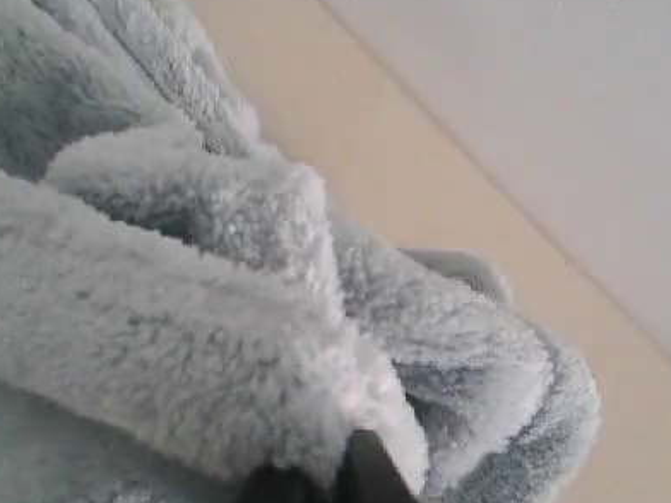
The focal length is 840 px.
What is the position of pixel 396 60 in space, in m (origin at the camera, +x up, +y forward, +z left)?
(0.091, 0.404, -0.029)

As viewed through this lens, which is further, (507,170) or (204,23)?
(507,170)

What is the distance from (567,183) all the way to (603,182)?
0.017 meters

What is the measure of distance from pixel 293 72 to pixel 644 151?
6.09 inches

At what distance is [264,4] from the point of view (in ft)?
1.242

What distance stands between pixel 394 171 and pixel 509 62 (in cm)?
6.9

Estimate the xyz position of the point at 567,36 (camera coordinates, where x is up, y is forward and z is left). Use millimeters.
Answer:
(89, 353, -96)

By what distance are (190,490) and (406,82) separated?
30.8 cm

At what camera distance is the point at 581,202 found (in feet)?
1.307

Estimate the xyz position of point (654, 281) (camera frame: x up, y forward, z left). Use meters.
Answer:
(-0.014, 0.404, -0.152)

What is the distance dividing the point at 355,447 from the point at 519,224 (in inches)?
12.36

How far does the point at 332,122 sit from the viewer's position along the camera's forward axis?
371 millimetres

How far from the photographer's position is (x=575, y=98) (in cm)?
36.7

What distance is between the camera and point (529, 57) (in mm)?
367

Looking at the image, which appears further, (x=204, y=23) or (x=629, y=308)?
(x=629, y=308)

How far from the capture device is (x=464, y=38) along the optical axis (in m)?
0.378

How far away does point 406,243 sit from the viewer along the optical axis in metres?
0.363

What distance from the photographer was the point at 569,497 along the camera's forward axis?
13.78 inches

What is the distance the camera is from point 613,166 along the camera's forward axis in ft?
1.239

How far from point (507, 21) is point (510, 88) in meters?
0.031

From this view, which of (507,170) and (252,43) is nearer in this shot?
(252,43)
